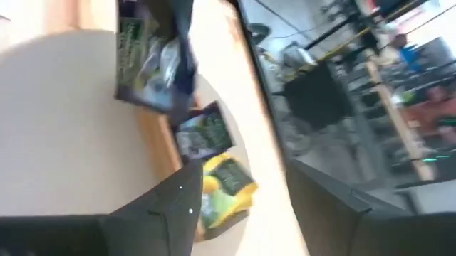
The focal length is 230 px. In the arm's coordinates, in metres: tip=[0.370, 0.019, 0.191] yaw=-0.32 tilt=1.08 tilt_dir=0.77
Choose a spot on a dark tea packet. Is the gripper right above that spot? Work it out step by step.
Dark tea packet: pixel (201, 134)
Spot straight below the gripper: (108, 221)
Error right in the picture: about 0.071 m
Error up in the picture: about 0.108 m
Picture right, in the arm's axes = (cos(yaw), sin(yaw)) = (cos(-0.32), sin(-0.32)) = (0.949, -0.315)
Picture up, in the arm's axes = (-sin(yaw), cos(yaw)) = (0.315, 0.949)
Move = error right * picture right + error up * picture up = 0.071 * (0.949, -0.315) + 0.108 * (0.315, 0.949) = (0.101, 0.080) m
Target = tip + move = (0.370, 0.019) + (0.101, 0.080) = (0.471, 0.099) m
Length of the move = sqrt(0.101^2 + 0.080^2) = 0.129 m
Lined up (within 0.02 m)? 0.129 >= 0.02, so no
